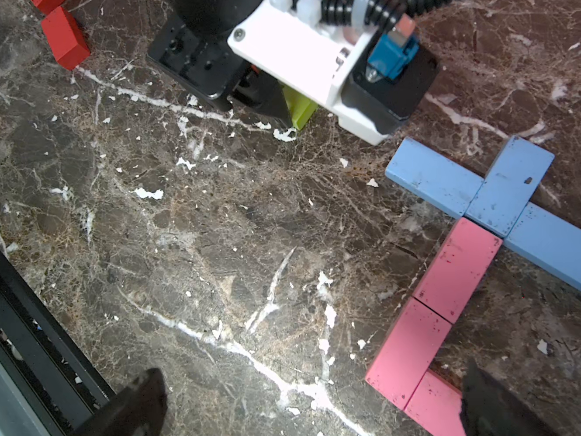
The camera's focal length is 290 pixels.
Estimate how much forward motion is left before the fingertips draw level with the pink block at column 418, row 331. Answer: 7.8 centimetres
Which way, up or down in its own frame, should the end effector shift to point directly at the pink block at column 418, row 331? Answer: Down
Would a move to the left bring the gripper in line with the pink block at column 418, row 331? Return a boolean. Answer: False
